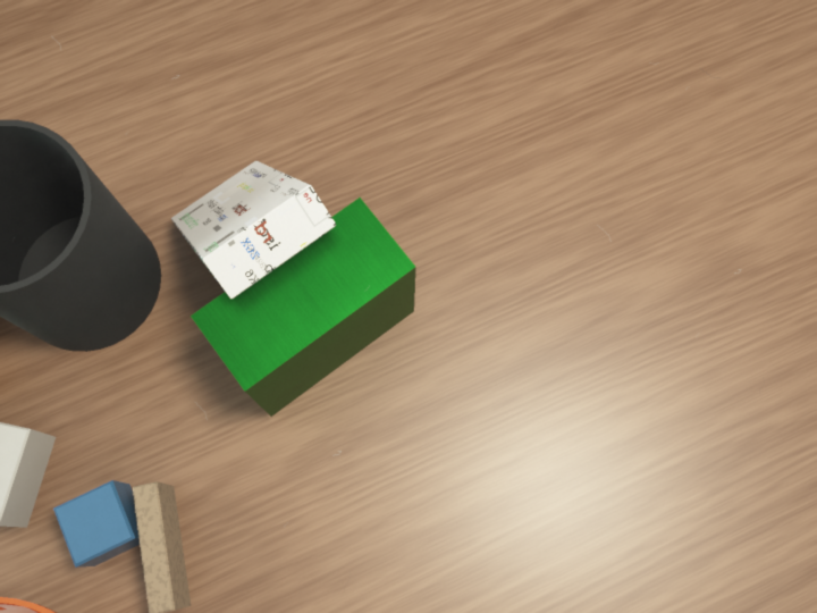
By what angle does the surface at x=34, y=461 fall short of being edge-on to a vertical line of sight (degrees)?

0 deg

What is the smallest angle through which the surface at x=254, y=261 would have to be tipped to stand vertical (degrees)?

54 deg

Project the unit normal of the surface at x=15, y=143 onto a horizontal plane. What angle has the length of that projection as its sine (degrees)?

90 deg

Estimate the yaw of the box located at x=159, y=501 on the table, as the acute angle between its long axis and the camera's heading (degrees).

13 deg

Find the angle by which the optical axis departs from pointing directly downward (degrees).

15 deg

